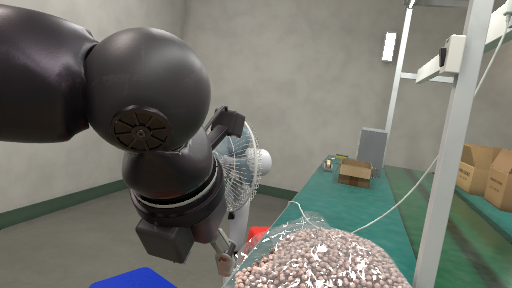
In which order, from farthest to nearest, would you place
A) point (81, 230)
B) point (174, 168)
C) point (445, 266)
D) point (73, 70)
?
point (81, 230), point (445, 266), point (174, 168), point (73, 70)

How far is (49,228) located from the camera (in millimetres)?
2624

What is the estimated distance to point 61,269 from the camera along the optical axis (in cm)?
210.1

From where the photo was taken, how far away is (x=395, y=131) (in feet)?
12.557

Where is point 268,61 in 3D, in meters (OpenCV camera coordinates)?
(0.149, -0.980, 4.170)

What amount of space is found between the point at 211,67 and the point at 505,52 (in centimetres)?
315.9

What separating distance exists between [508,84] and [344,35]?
1.694 metres

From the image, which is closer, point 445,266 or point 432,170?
point 445,266

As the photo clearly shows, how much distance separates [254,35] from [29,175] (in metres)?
2.753

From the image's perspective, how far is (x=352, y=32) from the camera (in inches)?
152.24

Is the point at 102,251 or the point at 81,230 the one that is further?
the point at 81,230

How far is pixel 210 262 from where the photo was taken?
2.430m

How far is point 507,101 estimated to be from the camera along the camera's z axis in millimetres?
3499

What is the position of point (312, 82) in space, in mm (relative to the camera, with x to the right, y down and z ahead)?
(651, -708, 4041)

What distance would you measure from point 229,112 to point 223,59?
415.4cm

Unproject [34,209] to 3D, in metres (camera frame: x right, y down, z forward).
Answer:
(-1.735, 0.513, 2.749)

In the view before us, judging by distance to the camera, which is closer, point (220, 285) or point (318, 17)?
point (220, 285)

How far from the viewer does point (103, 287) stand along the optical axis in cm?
126.0

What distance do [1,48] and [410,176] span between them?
269.2 centimetres

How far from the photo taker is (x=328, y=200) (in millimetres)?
1582

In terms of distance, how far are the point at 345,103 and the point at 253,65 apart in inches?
46.46

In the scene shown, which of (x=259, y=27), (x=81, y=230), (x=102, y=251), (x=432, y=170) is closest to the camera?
(x=102, y=251)

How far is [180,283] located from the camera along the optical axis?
2.120 m
